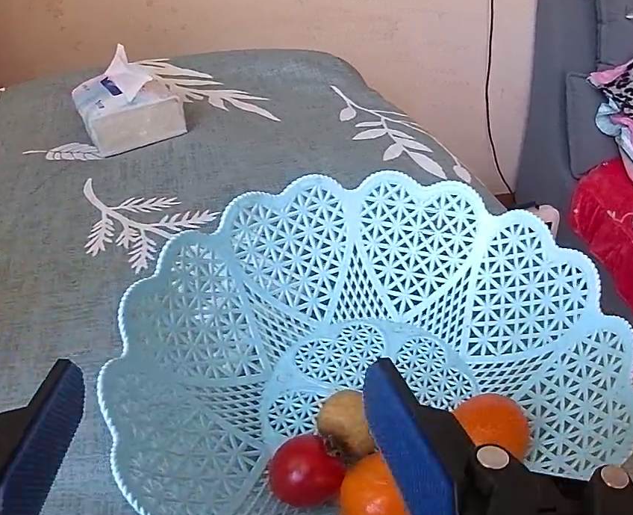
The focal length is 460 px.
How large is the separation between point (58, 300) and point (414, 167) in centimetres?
28.3

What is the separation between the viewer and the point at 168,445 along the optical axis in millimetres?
154

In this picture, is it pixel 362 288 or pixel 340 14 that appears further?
pixel 340 14

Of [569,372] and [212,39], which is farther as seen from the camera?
[212,39]

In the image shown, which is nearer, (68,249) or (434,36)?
(68,249)

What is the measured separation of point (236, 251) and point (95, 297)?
0.10 m

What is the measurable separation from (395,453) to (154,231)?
255mm

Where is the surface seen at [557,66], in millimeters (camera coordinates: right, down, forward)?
(819, -595, 1264)

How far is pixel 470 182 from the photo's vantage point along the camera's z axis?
35.1 cm

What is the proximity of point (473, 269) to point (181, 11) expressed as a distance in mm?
1116

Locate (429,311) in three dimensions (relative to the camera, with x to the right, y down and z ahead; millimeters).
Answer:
(61, 28, 241)

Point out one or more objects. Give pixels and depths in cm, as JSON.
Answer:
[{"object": "pale blue lattice plastic basket", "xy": [375, 244], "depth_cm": 25.3}]

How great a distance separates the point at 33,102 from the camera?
1.593 ft

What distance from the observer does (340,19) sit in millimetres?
1162

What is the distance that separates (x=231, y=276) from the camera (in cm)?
22.7

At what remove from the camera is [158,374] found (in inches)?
6.93

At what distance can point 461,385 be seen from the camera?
0.686 ft

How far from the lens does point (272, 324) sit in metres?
0.23
